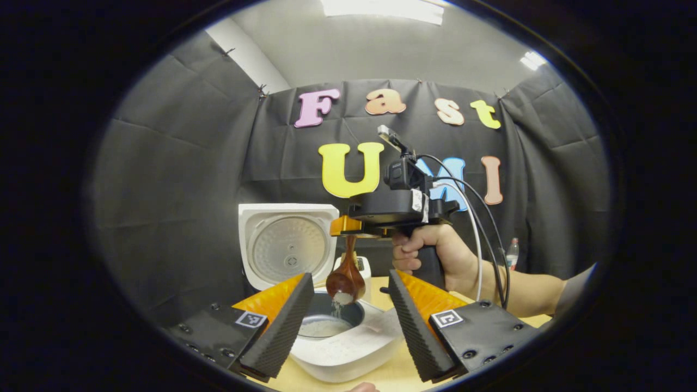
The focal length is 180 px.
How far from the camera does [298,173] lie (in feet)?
2.995

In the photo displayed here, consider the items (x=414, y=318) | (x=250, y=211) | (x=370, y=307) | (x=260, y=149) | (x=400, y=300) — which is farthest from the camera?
(x=260, y=149)

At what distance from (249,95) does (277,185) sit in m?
0.797

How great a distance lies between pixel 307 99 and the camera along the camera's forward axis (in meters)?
0.968

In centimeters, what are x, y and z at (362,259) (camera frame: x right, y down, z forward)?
(5.7, 29.1, 70.1)

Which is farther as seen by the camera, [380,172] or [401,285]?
[380,172]

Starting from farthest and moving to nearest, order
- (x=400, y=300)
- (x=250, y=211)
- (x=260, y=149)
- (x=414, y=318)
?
(x=260, y=149), (x=250, y=211), (x=400, y=300), (x=414, y=318)

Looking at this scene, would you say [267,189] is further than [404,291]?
Yes

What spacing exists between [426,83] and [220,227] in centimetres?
165.3

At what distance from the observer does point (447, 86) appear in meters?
0.840

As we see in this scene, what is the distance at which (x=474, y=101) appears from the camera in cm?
77.9

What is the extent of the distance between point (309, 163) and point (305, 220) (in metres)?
0.600

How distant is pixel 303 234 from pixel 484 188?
0.947 m

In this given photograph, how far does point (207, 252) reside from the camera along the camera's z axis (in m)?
0.616

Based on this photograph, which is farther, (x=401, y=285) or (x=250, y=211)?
(x=250, y=211)

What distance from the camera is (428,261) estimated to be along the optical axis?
188mm

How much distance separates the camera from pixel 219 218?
2.368 ft

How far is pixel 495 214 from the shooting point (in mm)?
717

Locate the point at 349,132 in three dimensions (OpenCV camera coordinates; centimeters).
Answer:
(0.2, -43.2, 91.7)

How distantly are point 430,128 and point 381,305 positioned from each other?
3.407ft

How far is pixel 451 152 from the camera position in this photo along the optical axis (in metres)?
0.818

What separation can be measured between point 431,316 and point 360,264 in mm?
637

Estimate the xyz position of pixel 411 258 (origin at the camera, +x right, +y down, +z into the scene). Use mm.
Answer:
(79, 86, 201)
